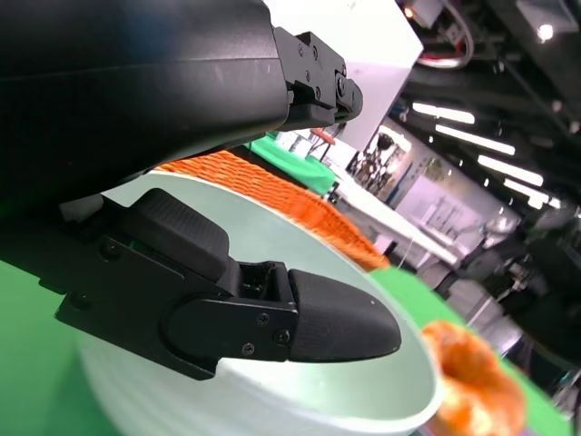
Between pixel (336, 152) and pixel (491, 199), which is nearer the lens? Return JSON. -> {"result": "pixel (336, 152)"}
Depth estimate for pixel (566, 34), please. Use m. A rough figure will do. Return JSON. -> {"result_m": 3.7}
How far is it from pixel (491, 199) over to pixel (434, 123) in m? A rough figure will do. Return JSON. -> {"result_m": 1.8}
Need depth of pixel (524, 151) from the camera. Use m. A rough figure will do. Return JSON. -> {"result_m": 6.0}
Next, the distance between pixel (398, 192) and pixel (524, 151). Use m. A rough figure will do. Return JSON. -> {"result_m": 2.3}
